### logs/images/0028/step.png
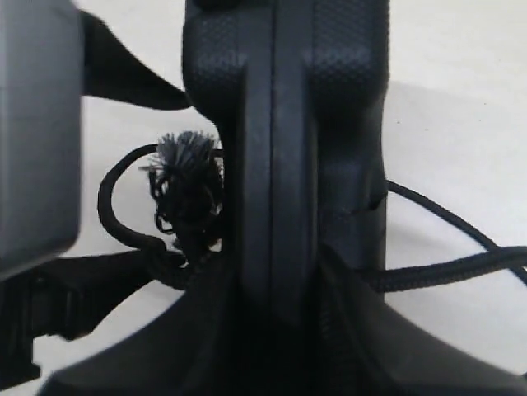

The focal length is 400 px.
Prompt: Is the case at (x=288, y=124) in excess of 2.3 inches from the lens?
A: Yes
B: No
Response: A

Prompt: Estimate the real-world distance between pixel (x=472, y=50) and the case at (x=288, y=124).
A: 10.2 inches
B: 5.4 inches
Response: A

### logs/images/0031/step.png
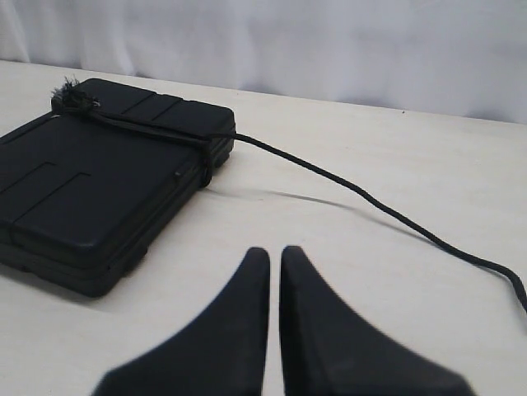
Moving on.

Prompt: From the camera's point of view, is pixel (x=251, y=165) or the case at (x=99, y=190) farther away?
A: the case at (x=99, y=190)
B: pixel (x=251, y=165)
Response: B

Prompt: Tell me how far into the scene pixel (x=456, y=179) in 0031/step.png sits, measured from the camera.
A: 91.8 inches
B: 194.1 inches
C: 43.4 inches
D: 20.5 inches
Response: D

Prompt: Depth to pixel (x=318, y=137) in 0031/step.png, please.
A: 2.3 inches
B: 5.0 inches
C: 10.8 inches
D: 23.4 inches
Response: D

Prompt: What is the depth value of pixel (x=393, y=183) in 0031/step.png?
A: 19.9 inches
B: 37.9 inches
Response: A

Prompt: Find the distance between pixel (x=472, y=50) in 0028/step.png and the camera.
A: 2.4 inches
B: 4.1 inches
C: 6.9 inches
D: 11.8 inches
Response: D

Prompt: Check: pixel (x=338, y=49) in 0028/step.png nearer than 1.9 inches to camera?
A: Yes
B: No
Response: B

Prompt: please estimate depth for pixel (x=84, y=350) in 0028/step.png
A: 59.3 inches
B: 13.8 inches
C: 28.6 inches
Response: B

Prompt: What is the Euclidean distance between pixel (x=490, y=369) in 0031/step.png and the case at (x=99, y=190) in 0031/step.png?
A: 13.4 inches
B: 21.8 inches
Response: A

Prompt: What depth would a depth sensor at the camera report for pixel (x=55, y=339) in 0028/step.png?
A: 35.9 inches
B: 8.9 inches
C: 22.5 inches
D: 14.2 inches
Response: D

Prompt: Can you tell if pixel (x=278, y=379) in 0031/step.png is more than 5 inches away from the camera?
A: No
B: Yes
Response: B

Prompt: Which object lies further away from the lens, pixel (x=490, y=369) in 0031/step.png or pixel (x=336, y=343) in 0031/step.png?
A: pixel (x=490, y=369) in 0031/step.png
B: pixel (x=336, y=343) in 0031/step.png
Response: A

